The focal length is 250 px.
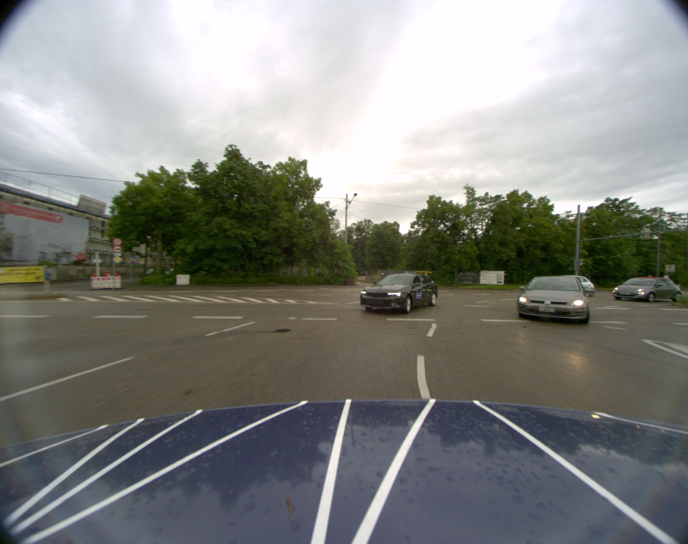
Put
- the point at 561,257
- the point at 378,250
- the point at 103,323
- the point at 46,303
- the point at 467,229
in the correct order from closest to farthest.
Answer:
the point at 103,323, the point at 46,303, the point at 467,229, the point at 561,257, the point at 378,250

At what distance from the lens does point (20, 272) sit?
27.9 metres

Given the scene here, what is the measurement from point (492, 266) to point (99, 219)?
6534 centimetres

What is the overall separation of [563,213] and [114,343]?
46.0 meters

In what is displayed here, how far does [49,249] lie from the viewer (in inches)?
1428

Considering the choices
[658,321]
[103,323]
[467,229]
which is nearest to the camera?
[103,323]

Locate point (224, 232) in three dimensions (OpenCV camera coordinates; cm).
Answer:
(-1260, -410, 2646)

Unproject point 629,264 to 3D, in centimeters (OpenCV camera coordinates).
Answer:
(3785, -102, 3220)

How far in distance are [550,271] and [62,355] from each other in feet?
143

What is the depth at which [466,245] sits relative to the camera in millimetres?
29165

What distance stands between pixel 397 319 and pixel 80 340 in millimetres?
8158

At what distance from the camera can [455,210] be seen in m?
31.5

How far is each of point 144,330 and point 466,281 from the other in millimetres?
32034

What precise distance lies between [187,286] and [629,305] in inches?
1269

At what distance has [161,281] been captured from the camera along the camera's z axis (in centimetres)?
2605

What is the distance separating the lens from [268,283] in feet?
91.2

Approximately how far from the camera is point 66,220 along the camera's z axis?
38.7 metres

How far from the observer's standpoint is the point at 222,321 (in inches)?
310

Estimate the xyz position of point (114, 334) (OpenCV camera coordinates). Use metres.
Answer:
(-5.85, 1.59, 6.43)

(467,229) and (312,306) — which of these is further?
(467,229)

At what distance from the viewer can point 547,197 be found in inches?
1234

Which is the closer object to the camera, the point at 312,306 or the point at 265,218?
the point at 312,306
